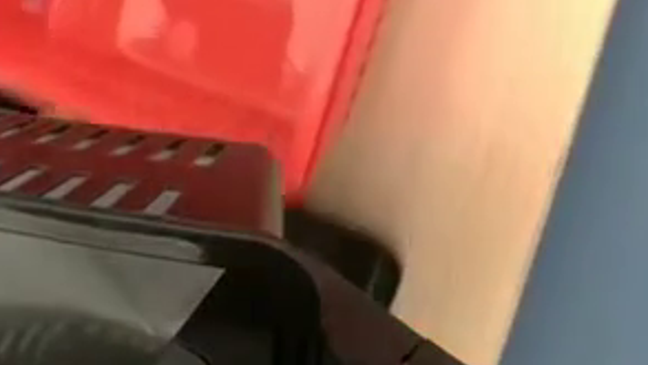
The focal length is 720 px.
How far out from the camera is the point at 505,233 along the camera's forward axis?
8.53 inches

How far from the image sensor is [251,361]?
69mm

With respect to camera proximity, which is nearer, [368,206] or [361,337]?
[361,337]

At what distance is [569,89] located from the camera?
0.204 meters

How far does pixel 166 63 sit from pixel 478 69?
11.2 centimetres

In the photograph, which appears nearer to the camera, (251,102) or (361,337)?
(361,337)

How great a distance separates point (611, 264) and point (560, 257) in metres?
0.014

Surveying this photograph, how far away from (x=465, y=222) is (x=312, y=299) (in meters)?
0.141

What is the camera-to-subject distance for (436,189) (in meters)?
0.222

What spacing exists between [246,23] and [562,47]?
101 mm

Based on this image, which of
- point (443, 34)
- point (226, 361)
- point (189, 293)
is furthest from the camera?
point (443, 34)

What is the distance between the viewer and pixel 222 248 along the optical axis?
0.280 feet

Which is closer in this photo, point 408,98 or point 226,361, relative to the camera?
point 226,361

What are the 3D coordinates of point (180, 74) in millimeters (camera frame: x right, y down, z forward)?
(-53, -40, 257)

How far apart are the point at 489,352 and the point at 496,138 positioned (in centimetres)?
6.3

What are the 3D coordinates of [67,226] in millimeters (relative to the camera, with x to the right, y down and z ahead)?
(-32, 6, 85)

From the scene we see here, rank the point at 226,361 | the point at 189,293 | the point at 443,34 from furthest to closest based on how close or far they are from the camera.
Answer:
the point at 443,34
the point at 189,293
the point at 226,361

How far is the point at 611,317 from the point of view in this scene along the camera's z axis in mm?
241

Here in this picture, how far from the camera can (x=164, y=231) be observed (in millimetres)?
85

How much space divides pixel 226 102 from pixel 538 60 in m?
0.100

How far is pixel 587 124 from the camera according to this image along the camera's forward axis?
0.238 m

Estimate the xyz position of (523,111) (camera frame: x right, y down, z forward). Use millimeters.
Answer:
(54, -20, 210)

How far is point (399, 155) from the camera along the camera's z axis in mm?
226
